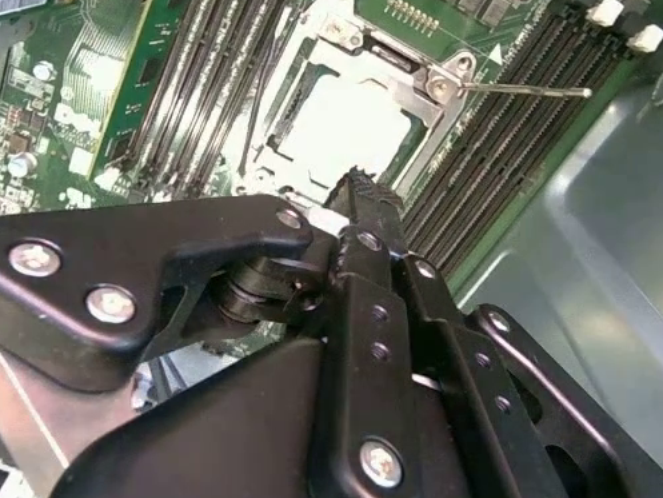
whats closer to the camera pixel (x=660, y=210) or pixel (x=16, y=179)
=> Pixel (x=660, y=210)
If I'm looking through this camera, how far away is pixel (x=630, y=235)?
=> 18.6 centimetres
Pixel (x=382, y=375) is how far from the camera?
=> 7.8 centimetres
Report the point-to-point distance between pixel (x=660, y=210) and pixel (x=598, y=310).
=> 4.0 centimetres
How long would a straight line from pixel (x=444, y=203) to pixel (x=630, y=235) be?
=> 7.8 centimetres
